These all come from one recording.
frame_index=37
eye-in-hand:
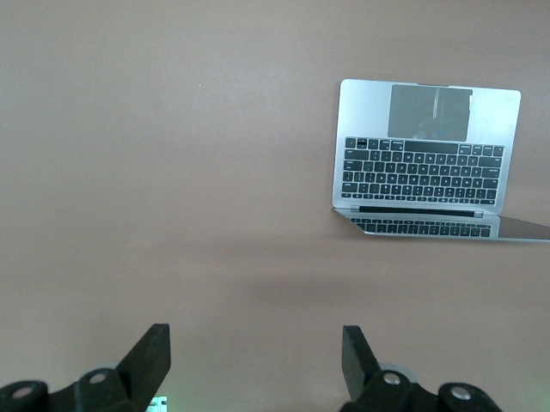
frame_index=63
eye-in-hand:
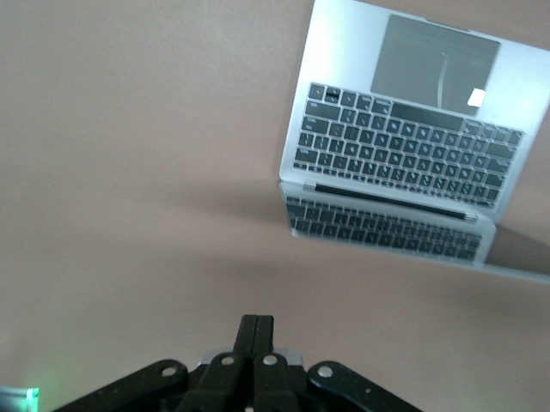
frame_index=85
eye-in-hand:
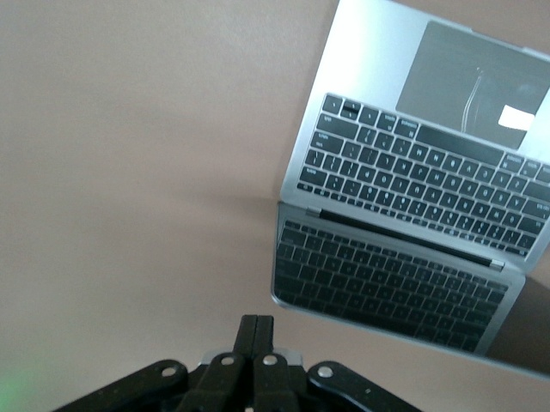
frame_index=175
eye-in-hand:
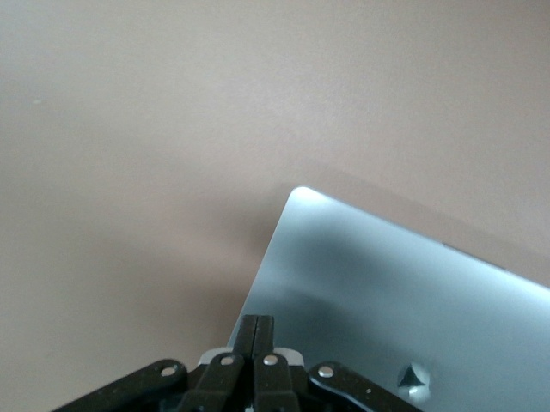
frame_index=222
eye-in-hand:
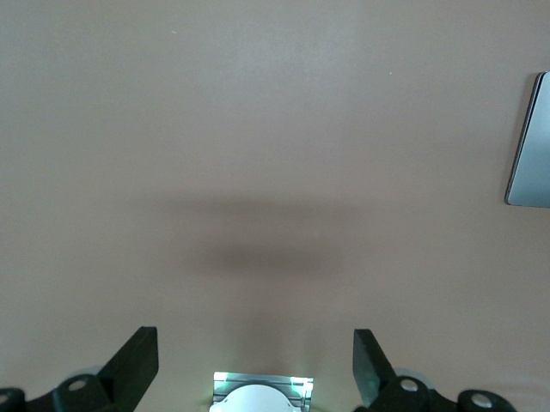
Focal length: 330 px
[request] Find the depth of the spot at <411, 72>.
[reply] From the viewpoint of this photo, the spot at <411, 72> is 0.504 m away.
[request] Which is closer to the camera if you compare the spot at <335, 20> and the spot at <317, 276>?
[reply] In this photo, of the spot at <335, 20> and the spot at <317, 276>, the one closer to the camera is the spot at <335, 20>.
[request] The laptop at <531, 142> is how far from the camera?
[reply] From the viewpoint of this photo, the laptop at <531, 142> is 0.528 m away.
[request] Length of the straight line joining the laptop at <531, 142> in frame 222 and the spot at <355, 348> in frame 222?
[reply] Taking depth into account, the laptop at <531, 142> in frame 222 and the spot at <355, 348> in frame 222 are 0.561 m apart.
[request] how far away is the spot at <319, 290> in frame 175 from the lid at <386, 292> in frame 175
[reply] The vector from the lid at <386, 292> in frame 175 to the spot at <319, 290> in frame 175 has a length of 0.053 m.
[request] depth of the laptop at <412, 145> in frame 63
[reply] The range from the camera to the laptop at <412, 145> in frame 63 is 0.406 m.
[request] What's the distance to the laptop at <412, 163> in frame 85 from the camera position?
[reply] Measured from the camera, the laptop at <412, 163> in frame 85 is 0.343 m away.
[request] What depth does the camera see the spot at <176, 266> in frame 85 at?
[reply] Relative to the camera, the spot at <176, 266> in frame 85 sits at a depth of 0.387 m.
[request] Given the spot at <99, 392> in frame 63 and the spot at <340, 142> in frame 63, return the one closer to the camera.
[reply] In the comparison between the spot at <99, 392> in frame 63 and the spot at <340, 142> in frame 63, the closer to the camera is the spot at <99, 392> in frame 63.
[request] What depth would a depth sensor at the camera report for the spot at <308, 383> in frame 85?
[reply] As far as I can tell, the spot at <308, 383> in frame 85 is 0.109 m from the camera.
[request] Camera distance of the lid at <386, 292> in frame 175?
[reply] Seen from the camera, the lid at <386, 292> in frame 175 lies at a depth of 0.265 m.
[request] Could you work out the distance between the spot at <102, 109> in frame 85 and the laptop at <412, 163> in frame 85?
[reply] The direct distance between the spot at <102, 109> in frame 85 and the laptop at <412, 163> in frame 85 works out to 0.323 m.
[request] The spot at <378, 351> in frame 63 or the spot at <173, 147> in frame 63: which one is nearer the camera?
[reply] Between the spot at <378, 351> in frame 63 and the spot at <173, 147> in frame 63, the lens is nearest to the spot at <173, 147> in frame 63.
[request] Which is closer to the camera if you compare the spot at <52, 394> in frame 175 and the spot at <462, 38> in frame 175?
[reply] Of the spot at <52, 394> in frame 175 and the spot at <462, 38> in frame 175, the shallower in depth is the spot at <462, 38> in frame 175.
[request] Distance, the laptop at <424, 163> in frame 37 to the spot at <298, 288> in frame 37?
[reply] The spot at <298, 288> in frame 37 lies at a distance from the laptop at <424, 163> in frame 37 of about 0.308 m.
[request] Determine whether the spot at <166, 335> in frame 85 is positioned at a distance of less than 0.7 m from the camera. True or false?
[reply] True
